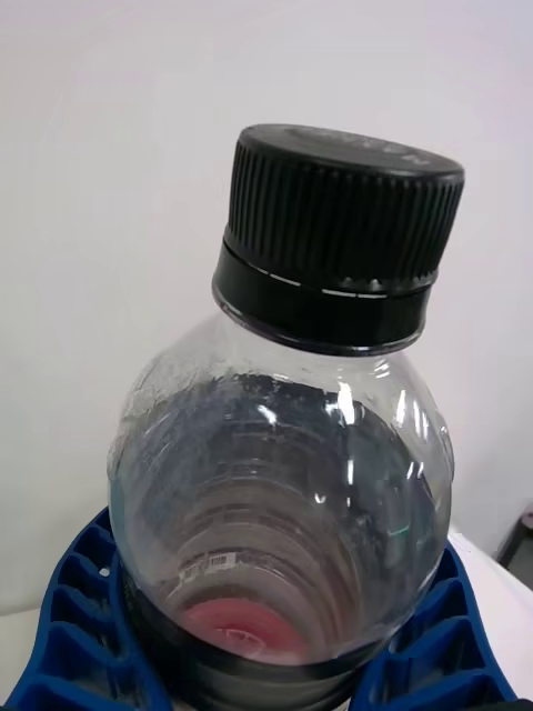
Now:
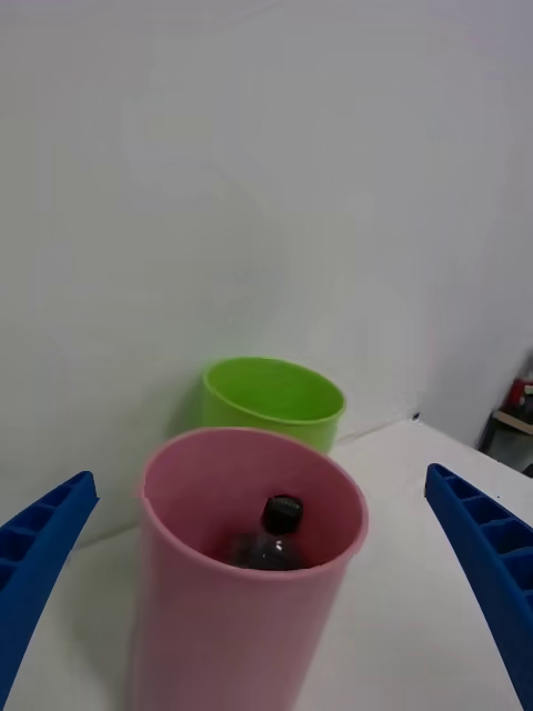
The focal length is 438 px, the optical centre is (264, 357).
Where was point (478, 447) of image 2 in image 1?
[498, 555]
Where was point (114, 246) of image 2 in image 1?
[151, 319]
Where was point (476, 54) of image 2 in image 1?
out of view
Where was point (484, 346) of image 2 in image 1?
[516, 452]
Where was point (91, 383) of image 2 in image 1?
[104, 444]
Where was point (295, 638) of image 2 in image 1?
out of view
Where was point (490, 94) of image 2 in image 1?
out of view
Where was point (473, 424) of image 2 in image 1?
[496, 531]
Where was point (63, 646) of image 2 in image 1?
out of view
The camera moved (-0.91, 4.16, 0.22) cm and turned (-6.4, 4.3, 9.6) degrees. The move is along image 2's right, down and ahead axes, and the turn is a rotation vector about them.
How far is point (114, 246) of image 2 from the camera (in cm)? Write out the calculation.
In image 1: (151, 319)
Lens distortion: small
Without the rotation = (151, 319) rotated by (6.4, -4.3, -9.6) degrees = (104, 291)
Shift in y = 291 - 246 = 45 px
Pixels from centre = 291 - 357 = -66 px
Depth = (focal length · move down - pixels from centre · move ahead) / shift = (438 · 4.16 - (-66) · 0.22) / 45 = (1822.08 - (-14.52)) / 45 = 1836.6 / 45 = 40.8 cm
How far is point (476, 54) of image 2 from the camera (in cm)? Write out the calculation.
In image 1: out of view, so can't triangulate
Depth by eye ≈ 64.1 cm
